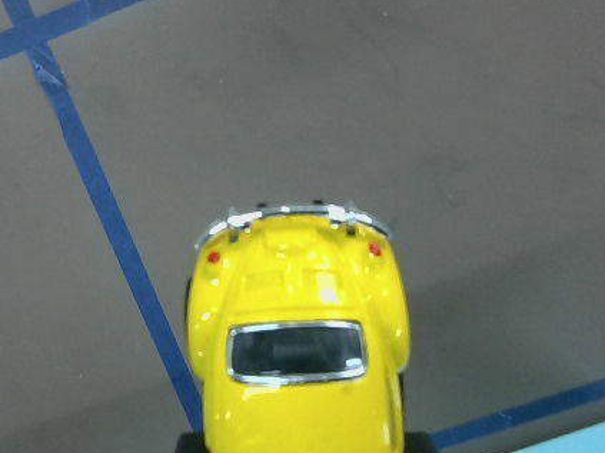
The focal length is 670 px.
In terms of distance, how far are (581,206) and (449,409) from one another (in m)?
0.109

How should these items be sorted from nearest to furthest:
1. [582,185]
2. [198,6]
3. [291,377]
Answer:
[291,377] → [198,6] → [582,185]

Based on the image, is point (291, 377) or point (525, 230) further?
point (525, 230)

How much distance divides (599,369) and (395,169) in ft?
0.440

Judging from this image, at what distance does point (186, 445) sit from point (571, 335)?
22.1cm

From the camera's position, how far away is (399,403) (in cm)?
13.9

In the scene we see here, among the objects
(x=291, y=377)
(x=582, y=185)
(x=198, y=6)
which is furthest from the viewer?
(x=582, y=185)

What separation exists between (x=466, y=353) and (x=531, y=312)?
0.034 m

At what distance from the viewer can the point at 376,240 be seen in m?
0.153

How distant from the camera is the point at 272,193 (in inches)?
11.27

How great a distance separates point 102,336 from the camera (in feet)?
0.984

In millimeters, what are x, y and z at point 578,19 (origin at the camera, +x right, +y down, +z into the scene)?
(109, -82, 273)

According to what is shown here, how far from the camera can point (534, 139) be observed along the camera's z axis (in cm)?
28.5

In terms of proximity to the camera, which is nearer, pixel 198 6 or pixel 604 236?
pixel 198 6

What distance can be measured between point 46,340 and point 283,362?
20.2 centimetres

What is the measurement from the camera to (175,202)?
286mm

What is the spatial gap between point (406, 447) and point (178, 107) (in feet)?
0.589

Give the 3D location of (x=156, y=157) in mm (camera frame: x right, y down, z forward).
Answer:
(-62, -29, 280)

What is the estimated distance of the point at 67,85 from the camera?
0.890 feet

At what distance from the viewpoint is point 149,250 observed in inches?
11.44

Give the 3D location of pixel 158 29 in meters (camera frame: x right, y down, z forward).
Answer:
(-0.059, -0.080, 0.267)

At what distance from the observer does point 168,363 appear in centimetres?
30.5
